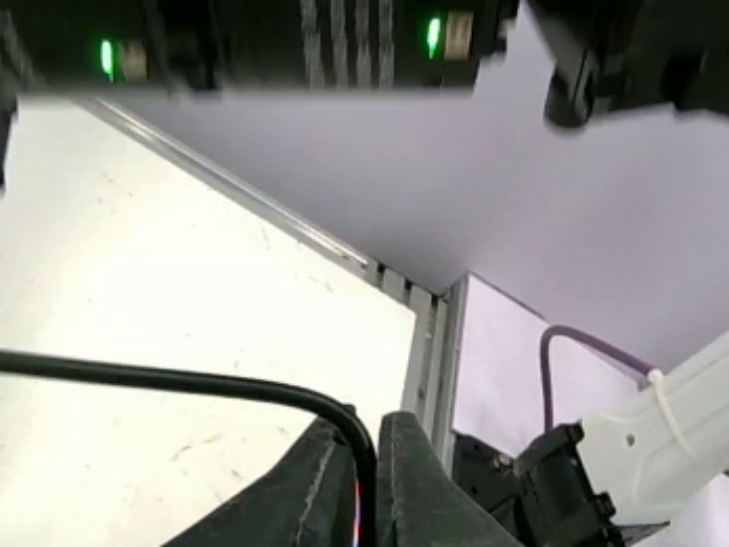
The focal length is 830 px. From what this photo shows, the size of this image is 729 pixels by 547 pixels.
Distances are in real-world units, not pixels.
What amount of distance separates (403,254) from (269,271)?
0.561 ft

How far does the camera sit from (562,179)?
696mm

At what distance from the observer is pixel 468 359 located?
699mm

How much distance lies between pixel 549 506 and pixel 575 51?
1.271ft

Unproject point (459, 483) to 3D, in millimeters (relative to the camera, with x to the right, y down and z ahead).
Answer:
(71, 156, 601)

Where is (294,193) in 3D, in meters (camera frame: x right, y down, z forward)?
(-0.061, -0.069, 0.735)

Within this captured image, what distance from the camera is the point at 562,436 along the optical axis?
1.621 feet

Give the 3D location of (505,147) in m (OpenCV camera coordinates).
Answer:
(0.117, -0.103, 0.684)

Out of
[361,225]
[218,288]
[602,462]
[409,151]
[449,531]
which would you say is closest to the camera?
[449,531]

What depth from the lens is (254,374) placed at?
561 mm

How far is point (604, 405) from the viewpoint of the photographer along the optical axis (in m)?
0.774

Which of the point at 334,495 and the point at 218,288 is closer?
the point at 334,495

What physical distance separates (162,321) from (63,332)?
67mm

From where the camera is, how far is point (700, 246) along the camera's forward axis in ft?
2.364

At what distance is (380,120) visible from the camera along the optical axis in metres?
0.678

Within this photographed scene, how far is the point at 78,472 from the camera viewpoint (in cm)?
44.8

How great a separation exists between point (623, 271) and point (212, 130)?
386 mm

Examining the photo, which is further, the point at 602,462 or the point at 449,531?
the point at 602,462

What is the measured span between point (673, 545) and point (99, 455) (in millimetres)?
508

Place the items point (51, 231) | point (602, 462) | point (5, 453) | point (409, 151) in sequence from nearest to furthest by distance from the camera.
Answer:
1. point (5, 453)
2. point (602, 462)
3. point (51, 231)
4. point (409, 151)

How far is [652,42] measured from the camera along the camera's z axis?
0.469 feet

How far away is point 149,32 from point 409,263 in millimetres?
633

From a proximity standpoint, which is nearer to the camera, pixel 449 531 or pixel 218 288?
pixel 449 531
